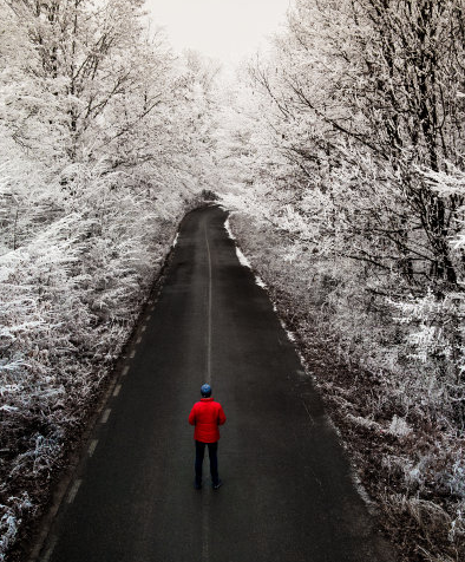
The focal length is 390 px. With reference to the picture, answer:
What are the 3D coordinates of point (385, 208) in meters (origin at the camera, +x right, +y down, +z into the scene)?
(3.11, -1.48, 8.02)

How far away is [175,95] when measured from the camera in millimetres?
15771

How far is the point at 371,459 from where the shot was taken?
692 centimetres

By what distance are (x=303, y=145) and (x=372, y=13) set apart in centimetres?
337

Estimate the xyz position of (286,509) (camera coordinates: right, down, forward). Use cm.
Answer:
(79, 339, 584)

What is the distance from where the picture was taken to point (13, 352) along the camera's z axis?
655cm

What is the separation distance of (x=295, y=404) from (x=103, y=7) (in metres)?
13.7

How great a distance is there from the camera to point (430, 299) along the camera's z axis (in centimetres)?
657

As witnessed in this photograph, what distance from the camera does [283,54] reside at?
47.0ft

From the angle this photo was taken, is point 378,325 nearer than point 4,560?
No

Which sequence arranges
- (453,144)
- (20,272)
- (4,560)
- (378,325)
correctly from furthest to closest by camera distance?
1. (378,325)
2. (453,144)
3. (20,272)
4. (4,560)

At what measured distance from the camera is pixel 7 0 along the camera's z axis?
39.8 ft

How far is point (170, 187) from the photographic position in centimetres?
1819

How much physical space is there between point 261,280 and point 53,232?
43.6ft

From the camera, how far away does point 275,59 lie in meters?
15.7

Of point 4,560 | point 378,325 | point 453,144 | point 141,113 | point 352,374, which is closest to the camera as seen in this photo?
point 4,560

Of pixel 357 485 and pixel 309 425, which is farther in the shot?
pixel 309 425

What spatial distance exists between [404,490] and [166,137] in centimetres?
1405

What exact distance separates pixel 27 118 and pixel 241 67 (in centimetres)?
1582

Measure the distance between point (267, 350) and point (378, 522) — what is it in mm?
6278

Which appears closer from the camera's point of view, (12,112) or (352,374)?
(12,112)

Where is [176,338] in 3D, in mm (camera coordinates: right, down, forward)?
(-1782, 1811, 12389)

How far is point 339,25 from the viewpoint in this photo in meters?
8.13
